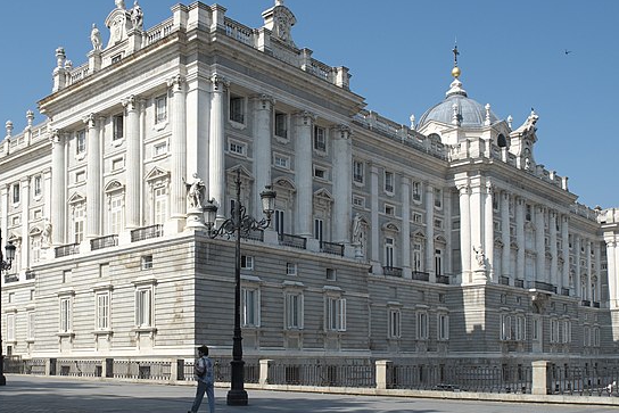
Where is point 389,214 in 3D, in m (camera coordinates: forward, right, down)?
(63.62, 6.09, 0.60)

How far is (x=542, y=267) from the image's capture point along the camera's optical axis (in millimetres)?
77017

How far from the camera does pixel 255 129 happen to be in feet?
153

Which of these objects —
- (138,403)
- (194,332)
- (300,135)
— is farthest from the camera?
(300,135)

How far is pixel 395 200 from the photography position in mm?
64115

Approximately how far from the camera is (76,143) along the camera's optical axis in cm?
5228

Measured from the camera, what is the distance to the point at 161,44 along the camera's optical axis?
44.4 meters

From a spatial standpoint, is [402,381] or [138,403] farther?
[402,381]

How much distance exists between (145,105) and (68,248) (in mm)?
10488

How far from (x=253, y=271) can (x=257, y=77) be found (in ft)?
35.9

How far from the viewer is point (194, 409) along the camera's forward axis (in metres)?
19.7

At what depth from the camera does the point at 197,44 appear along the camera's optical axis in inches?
1713

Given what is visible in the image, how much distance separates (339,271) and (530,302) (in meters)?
28.7

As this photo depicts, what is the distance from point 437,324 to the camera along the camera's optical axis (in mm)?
66300

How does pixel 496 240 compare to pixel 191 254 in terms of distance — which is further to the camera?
pixel 496 240

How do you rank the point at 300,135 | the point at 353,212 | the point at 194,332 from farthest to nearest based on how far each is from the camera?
the point at 353,212, the point at 300,135, the point at 194,332

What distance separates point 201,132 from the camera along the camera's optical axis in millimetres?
43119

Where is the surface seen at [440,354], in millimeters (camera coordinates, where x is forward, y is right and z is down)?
(66051, 10346, 11661)

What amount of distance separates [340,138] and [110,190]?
14.7m

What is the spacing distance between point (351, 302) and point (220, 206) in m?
12.3

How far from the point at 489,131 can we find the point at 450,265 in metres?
13.1

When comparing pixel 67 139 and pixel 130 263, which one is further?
pixel 67 139

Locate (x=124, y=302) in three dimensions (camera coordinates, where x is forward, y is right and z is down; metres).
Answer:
(44.88, -10.07, 5.21)
